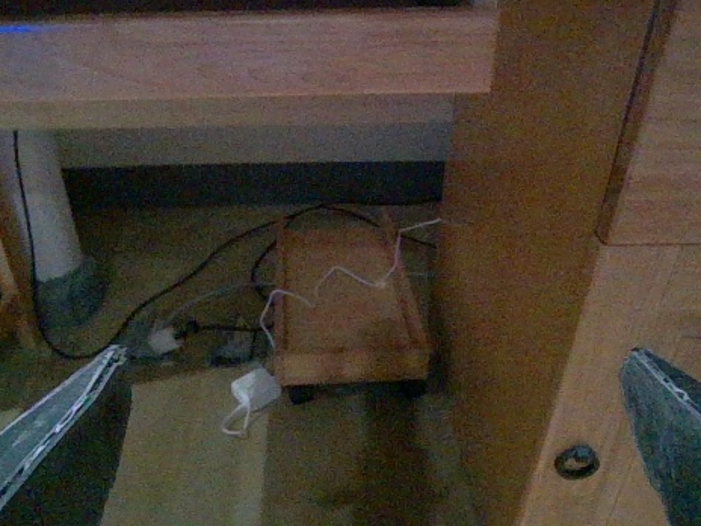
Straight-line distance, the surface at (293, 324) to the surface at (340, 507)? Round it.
12 inches
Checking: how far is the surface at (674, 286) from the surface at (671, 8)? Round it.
8 inches
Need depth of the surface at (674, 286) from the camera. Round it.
18 inches
